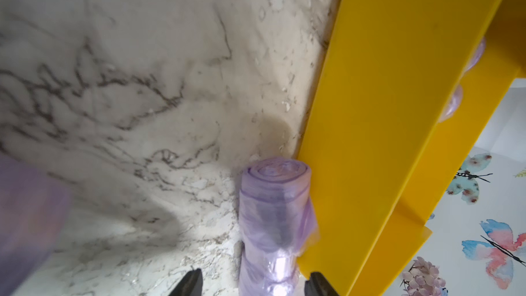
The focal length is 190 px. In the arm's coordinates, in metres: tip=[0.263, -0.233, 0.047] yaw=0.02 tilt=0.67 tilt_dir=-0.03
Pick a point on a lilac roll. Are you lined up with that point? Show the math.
Lilac roll: at (277, 213)
Spot straight below the gripper: (220, 238)
Error right in the picture ≈ 0.017 m
Error up in the picture ≈ 0.031 m
Picture right, in the arm's axes = (cos(yaw), sin(yaw)) = (cos(0.02), sin(0.02)) = (1.000, 0.020)
Picture up, in the arm's axes = (-sin(yaw), cos(yaw)) = (-0.020, 1.000)
Move = error right · picture right + error up · picture up = 0.017 · (1.000, 0.020) + 0.031 · (-0.020, 1.000) = (0.016, 0.031) m
Goal = tip + move = (0.263, -0.233) + (0.016, 0.031) = (0.279, -0.202) m
Distance to move = √(0.016² + 0.031²) = 0.035 m
Lined up (within 0.02 m)? 0.035 ≥ 0.02, so no
